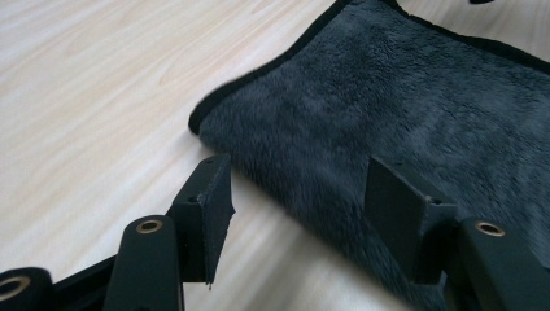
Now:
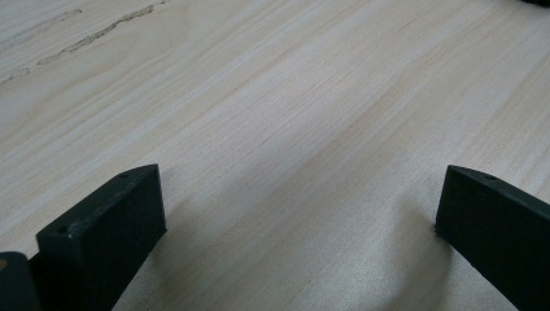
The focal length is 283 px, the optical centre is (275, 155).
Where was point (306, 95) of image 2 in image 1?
out of view
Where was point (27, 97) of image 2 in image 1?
out of view
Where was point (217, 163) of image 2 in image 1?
out of view
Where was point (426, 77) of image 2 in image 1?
out of view
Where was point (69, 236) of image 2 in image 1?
on the gripper
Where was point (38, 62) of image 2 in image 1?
out of view
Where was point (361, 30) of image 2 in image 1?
out of view
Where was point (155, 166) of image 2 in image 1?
on the gripper
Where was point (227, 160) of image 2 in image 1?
out of view
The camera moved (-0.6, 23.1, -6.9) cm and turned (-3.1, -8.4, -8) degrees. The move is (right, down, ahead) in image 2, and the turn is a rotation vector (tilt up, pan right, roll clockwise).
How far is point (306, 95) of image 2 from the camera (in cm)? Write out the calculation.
Same point in image 1: out of view, so can't triangulate
Depth by eye: about 12.5 cm
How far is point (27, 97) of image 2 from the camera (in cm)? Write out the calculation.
Same point in image 1: out of view, so can't triangulate
Depth by eye: about 12.4 cm
